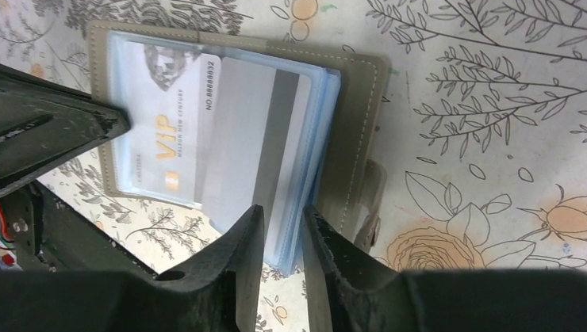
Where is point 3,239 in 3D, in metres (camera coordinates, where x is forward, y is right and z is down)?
(0.359, -0.315, 0.080)

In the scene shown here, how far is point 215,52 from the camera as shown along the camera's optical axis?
0.17 m

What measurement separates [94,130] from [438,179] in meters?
0.17

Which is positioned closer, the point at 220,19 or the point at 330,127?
the point at 330,127

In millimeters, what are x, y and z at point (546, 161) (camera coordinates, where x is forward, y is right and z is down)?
(122, 89, -2)

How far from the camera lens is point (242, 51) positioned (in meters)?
0.16

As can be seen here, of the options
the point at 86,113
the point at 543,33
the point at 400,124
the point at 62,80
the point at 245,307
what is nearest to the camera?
the point at 245,307

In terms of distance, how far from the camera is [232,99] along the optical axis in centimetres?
16.0

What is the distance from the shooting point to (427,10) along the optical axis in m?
0.13

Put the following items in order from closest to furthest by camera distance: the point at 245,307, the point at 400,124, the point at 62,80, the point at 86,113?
the point at 245,307 → the point at 400,124 → the point at 86,113 → the point at 62,80

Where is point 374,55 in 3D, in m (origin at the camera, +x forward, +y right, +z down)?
(0.143, 0.033, -0.046)

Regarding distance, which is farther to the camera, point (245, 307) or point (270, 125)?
point (270, 125)

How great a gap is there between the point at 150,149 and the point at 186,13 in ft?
0.25

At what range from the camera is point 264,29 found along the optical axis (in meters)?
0.17

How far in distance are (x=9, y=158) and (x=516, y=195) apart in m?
0.23

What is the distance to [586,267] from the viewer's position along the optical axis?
123 millimetres

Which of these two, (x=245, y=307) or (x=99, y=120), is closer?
(x=245, y=307)

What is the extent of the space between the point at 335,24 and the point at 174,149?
10.5 cm

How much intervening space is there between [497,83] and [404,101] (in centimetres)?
3.3

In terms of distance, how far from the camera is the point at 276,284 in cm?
19.5

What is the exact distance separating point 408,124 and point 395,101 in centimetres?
1.1

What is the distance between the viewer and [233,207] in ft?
0.57

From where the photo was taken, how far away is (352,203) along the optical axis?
15.7 centimetres
